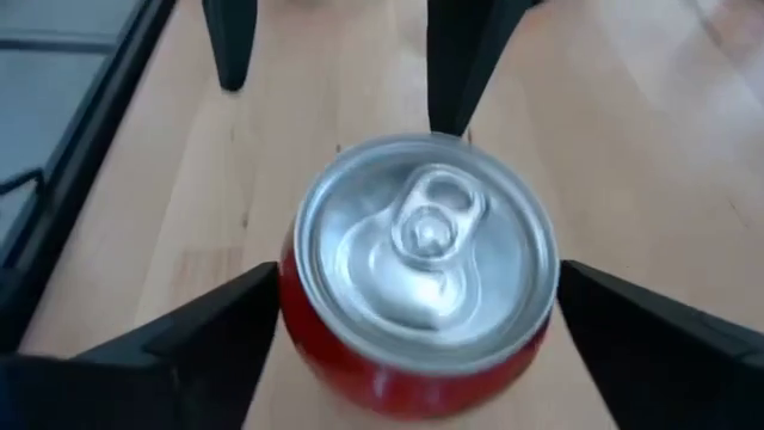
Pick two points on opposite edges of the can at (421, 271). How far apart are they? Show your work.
Actual size ≈ 6.7 cm
Edge pixels: (364, 406), (473, 148)
Size in pixels = √((473 - 364)² + (406 - 148)²) = 280 px
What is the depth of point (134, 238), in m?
0.209
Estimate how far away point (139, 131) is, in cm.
24.9
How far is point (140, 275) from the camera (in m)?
0.198
